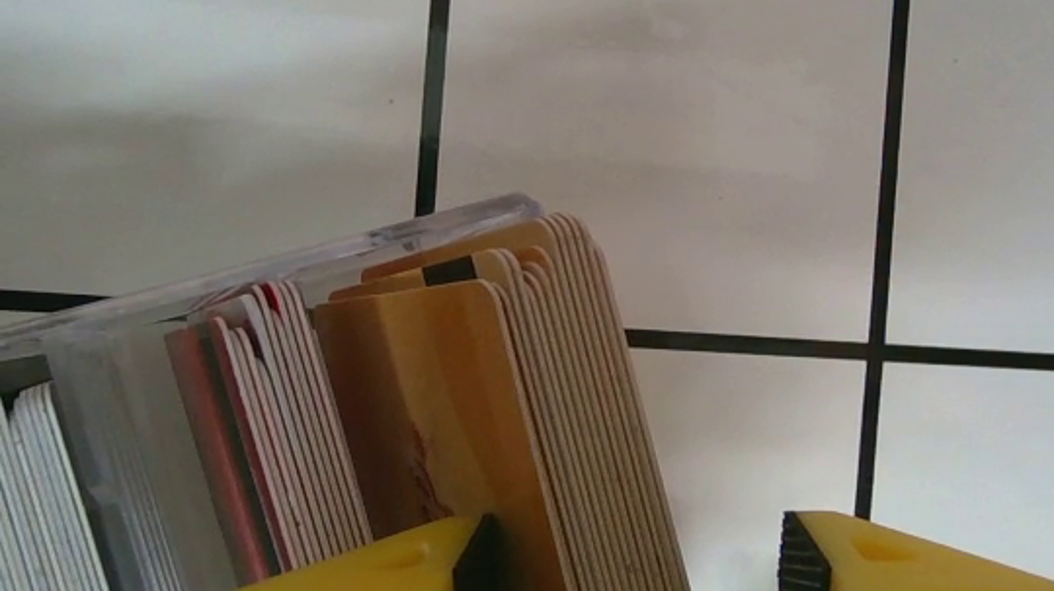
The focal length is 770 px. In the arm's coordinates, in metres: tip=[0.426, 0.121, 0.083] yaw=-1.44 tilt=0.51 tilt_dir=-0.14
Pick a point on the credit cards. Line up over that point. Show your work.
Credit cards: pixel (527, 439)
Spot straight below the gripper: (641, 555)
Error right in the picture ≈ -0.014 m
Error up in the picture ≈ 0.016 m
Picture right, in the arm's axes = (cos(yaw), sin(yaw)) = (cos(-1.44), sin(-1.44)) = (0.130, -0.991)
Picture up, in the arm's axes = (-sin(yaw), cos(yaw)) = (0.991, 0.130)
Move = error right × picture right + error up × picture up = -0.014 × (0.130, -0.991) + 0.016 × (0.991, 0.130) = (0.014, 0.016) m
Target = tip + move = (0.426, 0.121) + (0.014, 0.016) = (0.440, 0.137) m
Distance to move = √(0.014² + 0.016²) = 0.021 m
Lined up to begin with (within 0.02 m)? 0.021 ≥ 0.02, so no
